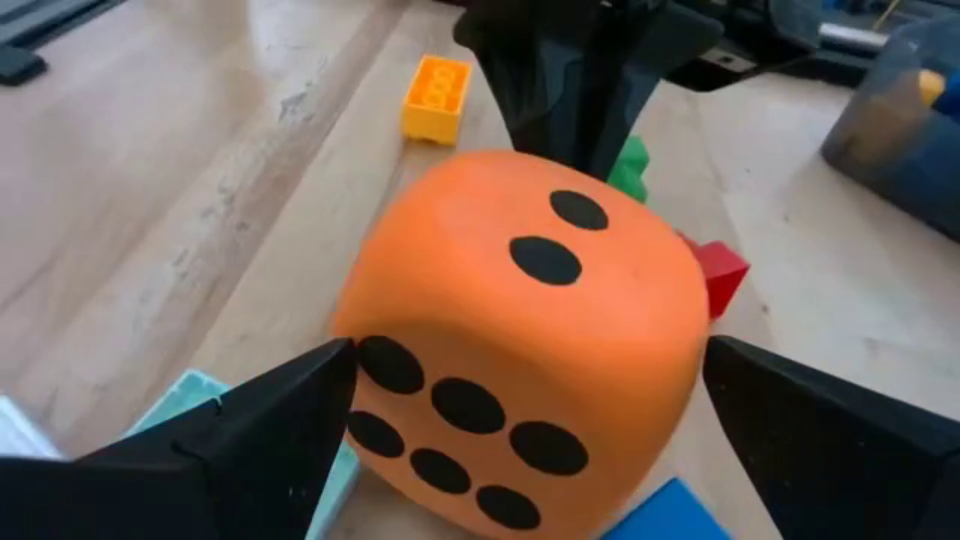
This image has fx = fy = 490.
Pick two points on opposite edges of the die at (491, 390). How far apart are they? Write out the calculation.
Real size: about 9.5 cm
Opposite edges: (432, 510), (596, 181)
Size in pixels = sqrt((596 - 432)^2 + (510 - 181)^2) = 368 px
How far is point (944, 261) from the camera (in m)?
0.281
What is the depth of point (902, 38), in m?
0.293
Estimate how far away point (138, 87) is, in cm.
27.7
